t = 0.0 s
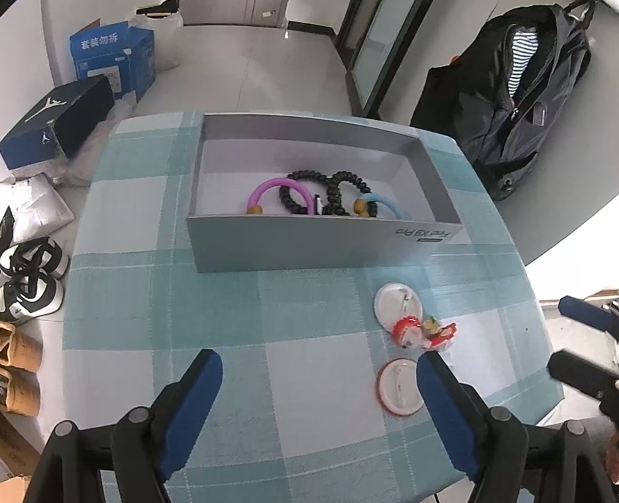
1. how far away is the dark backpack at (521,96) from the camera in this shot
Approximately 313 millimetres
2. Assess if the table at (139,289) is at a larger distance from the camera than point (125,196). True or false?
False
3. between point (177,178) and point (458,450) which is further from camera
Point (177,178)
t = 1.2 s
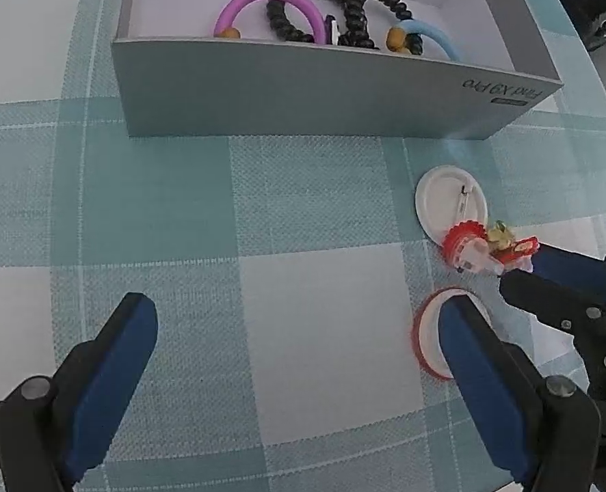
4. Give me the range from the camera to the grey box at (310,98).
Approximately 147 millimetres
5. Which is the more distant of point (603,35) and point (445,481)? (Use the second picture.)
Point (603,35)
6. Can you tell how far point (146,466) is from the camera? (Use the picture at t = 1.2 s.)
Approximately 134 millimetres
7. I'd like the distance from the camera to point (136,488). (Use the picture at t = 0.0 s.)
Approximately 39 millimetres
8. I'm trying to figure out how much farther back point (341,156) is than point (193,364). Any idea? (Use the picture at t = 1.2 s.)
Approximately 34 millimetres
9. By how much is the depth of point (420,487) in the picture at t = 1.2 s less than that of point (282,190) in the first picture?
73 millimetres
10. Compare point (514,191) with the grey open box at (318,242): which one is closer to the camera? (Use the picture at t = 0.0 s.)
The grey open box at (318,242)
